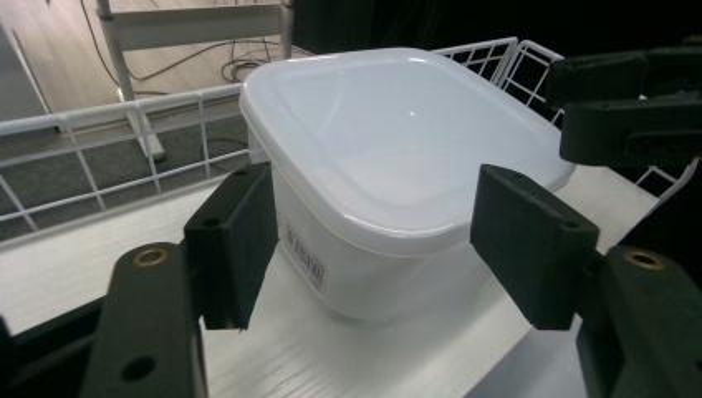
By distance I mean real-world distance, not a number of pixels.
the spot at (24, 105) to the spot at (53, 70) dist:
0.5 m
depth separation the spot at (24, 105) to the spot at (83, 78):
0.4 m
depth of the spot at (393, 365):
0.3 m
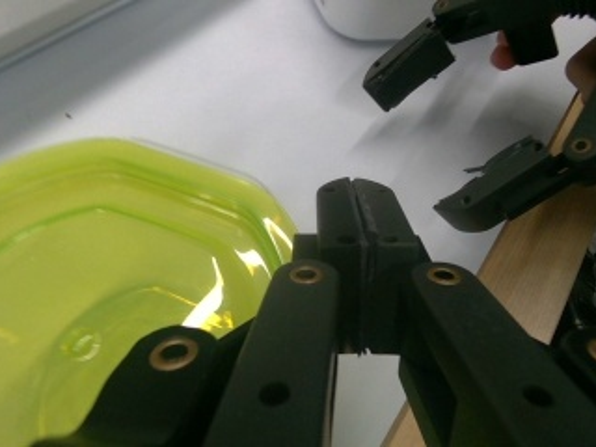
depth of the spot at (241, 183):
0.2 m
